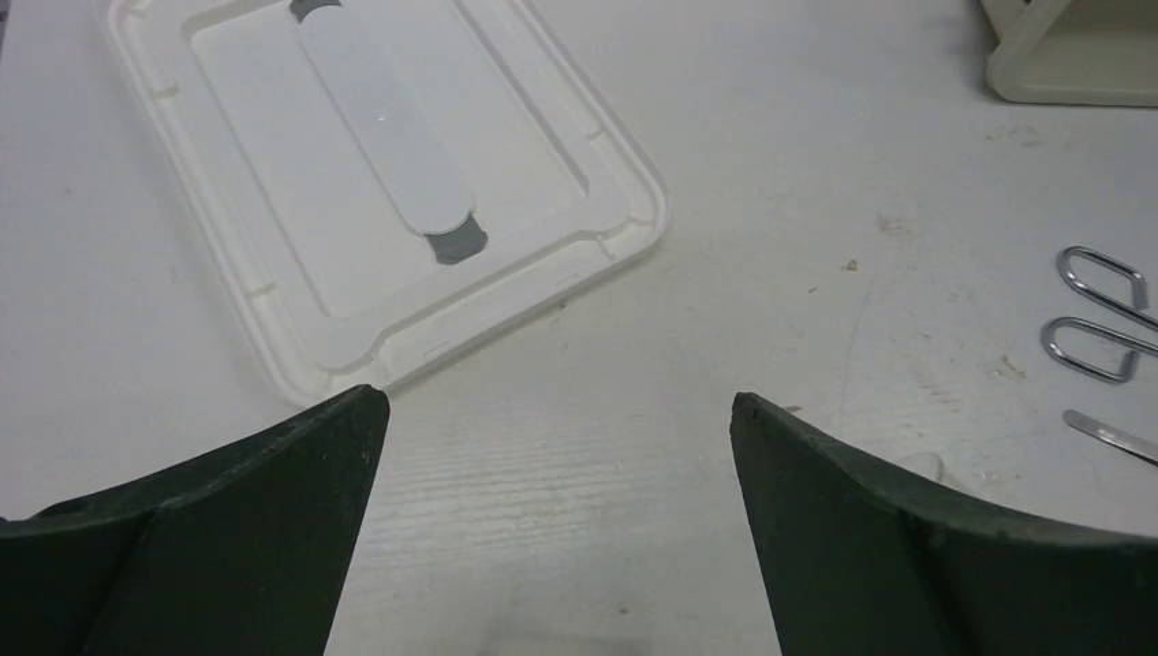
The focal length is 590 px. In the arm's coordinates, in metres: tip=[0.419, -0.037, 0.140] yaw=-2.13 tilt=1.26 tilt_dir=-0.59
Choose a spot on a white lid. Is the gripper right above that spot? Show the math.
White lid: at (247, 69)
Going straight down, the gripper lands at: (542, 478)
Gap right in the picture ≈ -0.176 m
Gap up in the picture ≈ 0.223 m
Picture right, in the arm's axes = (cos(yaw), sin(yaw)) = (cos(-2.13), sin(-2.13)) = (-0.531, -0.848)
Picture up, in the arm's axes = (-sin(yaw), cos(yaw)) = (0.848, -0.531)
Move = gap right × picture right + gap up × picture up = -0.176 × (-0.531, -0.848) + 0.223 × (0.848, -0.531) = (0.283, 0.031) m
Target = tip + move = (0.419, -0.037) + (0.283, 0.031) = (0.702, -0.006) m
Distance to move = √(0.283² + 0.031²) = 0.285 m
Lined up (within 0.02 m)? 0.285 ≥ 0.02, so no
